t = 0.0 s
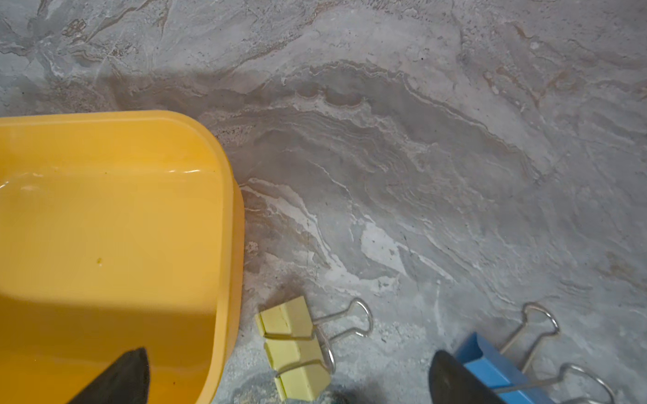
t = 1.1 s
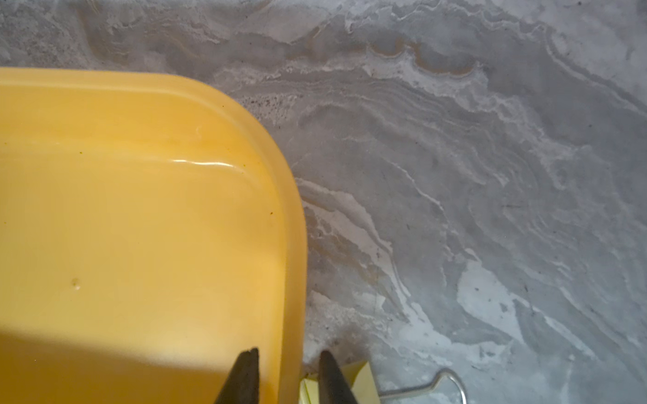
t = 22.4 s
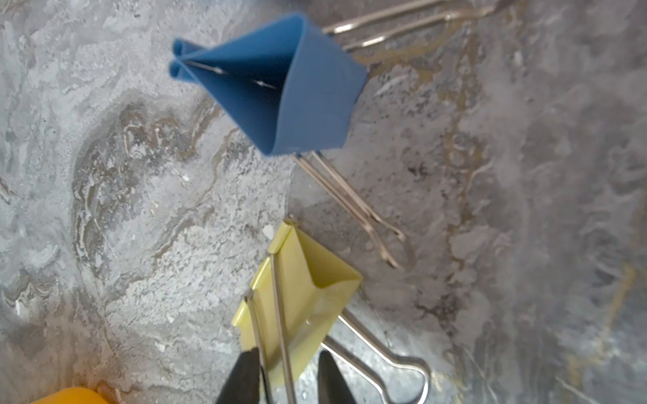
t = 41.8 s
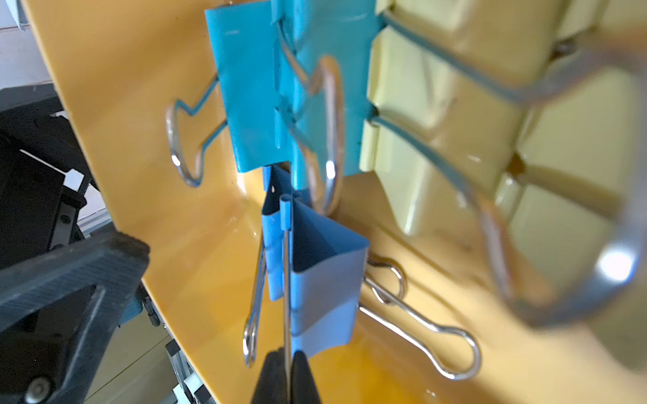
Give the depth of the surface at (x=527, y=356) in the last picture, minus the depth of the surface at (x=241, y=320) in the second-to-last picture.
-2.7cm
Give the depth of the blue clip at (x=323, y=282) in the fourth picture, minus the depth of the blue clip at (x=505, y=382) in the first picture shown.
-7.5cm
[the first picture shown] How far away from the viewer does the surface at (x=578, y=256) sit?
21.2cm
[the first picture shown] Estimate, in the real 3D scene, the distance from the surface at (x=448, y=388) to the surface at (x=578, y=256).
17.8cm
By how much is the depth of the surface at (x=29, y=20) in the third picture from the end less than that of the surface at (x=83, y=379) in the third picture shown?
3.4cm
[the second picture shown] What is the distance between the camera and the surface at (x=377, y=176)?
15.4cm
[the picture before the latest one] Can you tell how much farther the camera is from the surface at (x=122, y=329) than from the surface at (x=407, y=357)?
5.7cm
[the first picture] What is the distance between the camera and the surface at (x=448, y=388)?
8.5cm
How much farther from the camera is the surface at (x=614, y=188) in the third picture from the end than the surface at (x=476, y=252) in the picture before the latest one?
5.6cm
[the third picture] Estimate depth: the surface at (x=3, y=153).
18.9cm
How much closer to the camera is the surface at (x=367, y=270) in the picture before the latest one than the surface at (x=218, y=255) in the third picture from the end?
3.8cm
